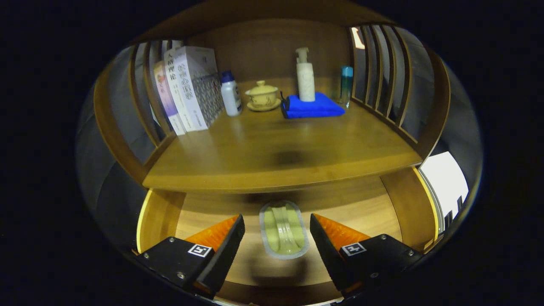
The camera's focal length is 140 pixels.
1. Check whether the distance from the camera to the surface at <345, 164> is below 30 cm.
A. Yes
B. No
A.
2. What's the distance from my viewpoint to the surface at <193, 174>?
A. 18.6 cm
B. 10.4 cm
A.
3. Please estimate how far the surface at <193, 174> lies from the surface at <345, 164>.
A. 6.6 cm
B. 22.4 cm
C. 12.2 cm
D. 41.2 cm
B.
